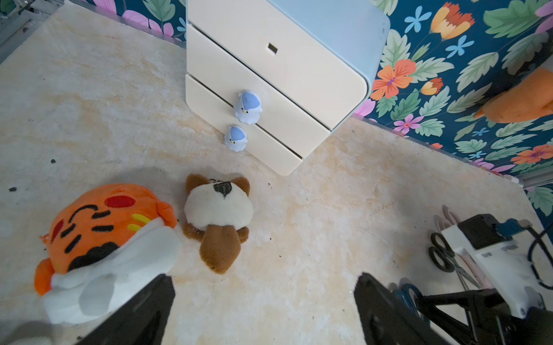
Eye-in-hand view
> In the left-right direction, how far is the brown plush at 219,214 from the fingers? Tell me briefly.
Something like 2.0 inches left.
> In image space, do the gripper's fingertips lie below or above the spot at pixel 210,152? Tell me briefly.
In the picture, the gripper's fingertips are below the spot at pixel 210,152.
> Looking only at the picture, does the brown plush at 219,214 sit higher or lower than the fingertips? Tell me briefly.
In the picture, the brown plush at 219,214 appears higher than the fingertips.
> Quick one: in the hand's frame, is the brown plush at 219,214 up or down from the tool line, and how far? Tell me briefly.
The gripper should go 1.5 inches down.
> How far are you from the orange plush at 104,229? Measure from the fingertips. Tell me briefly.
5.2 inches from the fingertips.
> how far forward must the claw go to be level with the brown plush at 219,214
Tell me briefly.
3.8 inches from the fingertips.
